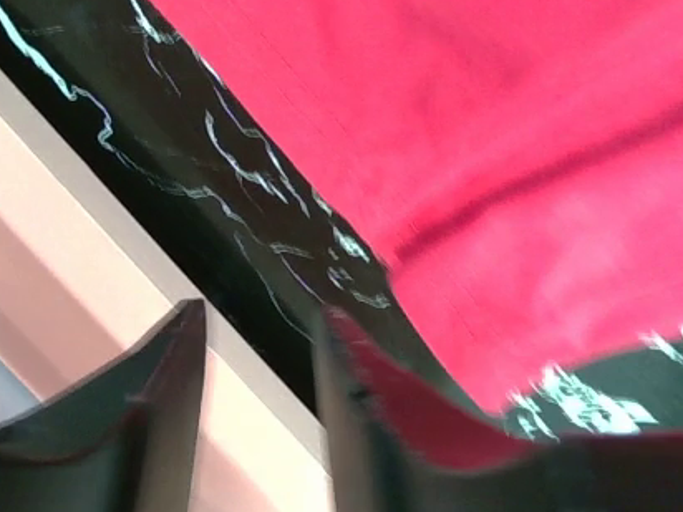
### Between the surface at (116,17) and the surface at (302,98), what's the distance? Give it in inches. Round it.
3 inches

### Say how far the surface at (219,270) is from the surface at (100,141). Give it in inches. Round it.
3 inches

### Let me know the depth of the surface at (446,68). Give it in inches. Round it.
7 inches

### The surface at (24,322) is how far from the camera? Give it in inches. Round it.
13 inches

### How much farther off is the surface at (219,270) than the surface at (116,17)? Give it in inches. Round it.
2 inches

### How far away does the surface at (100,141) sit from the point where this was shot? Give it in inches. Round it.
10 inches

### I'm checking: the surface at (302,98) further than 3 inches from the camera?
yes

